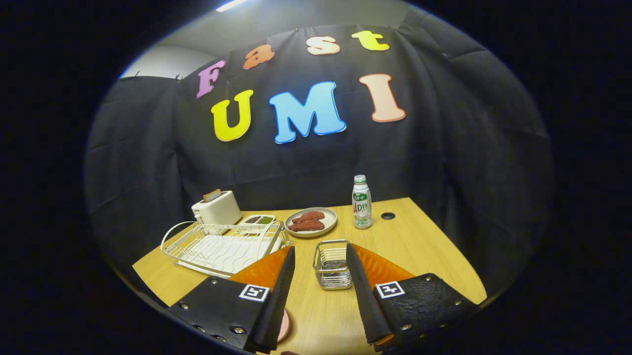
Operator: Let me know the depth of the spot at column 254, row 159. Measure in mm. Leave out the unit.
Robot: 790
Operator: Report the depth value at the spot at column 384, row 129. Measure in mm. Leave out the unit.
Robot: 657
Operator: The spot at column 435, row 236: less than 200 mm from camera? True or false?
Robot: False
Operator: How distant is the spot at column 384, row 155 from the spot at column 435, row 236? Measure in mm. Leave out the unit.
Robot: 462
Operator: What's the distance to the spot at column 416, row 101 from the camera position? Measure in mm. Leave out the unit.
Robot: 585
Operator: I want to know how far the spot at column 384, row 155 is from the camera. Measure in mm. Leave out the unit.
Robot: 686
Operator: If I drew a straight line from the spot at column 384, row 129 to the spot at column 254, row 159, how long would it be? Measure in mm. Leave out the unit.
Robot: 665
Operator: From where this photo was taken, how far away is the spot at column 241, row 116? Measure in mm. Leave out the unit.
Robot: 739
